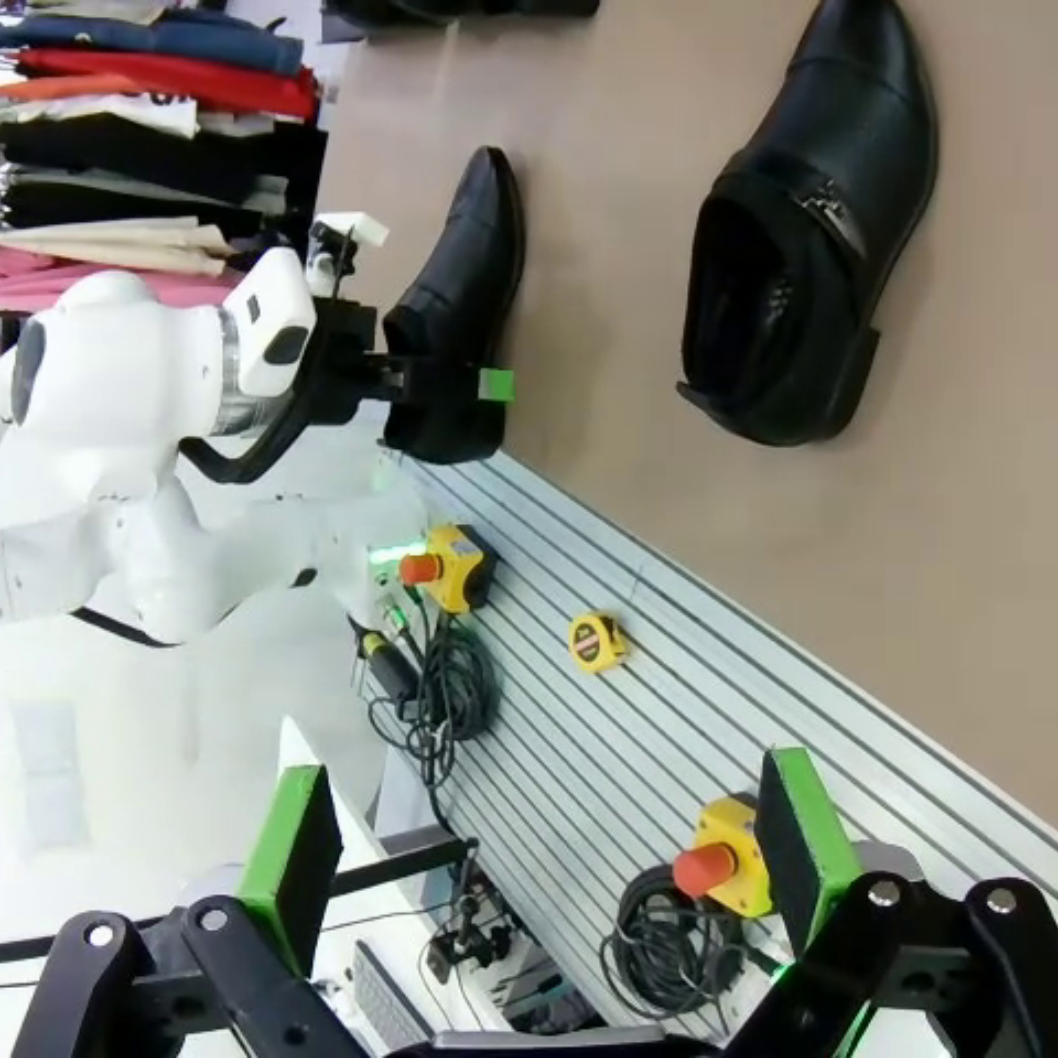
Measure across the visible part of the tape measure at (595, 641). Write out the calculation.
Real size ≈ 5.8 cm
Edges: (585, 616), (607, 669)
Apparent size = √((607 - 585)² + (669 - 616)²) = 57 px
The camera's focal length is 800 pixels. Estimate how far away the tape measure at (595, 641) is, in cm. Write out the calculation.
Distance from the camera = focal length · real size / apparent size = 800 · 5.8 / 57 = 81.4 cm
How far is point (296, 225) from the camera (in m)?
1.866
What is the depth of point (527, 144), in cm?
62.3
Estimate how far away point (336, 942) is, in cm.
109.9
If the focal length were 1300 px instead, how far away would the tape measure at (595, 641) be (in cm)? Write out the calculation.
Distance from the camera = focal length · real size / apparent size = 1300 · 5.8 / 57 = 132.3 cm
